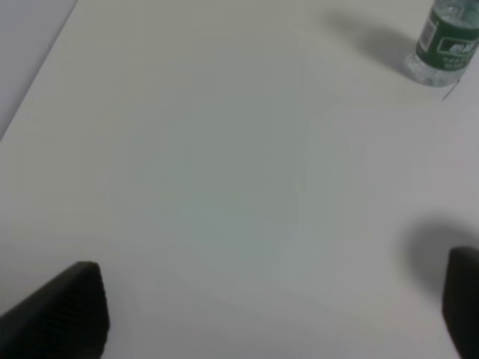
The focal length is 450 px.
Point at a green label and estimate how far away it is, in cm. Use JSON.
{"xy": [446, 48], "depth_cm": 44.9}
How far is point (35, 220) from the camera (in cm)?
39.0
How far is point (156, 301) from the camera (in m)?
0.347
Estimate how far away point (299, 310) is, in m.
0.346
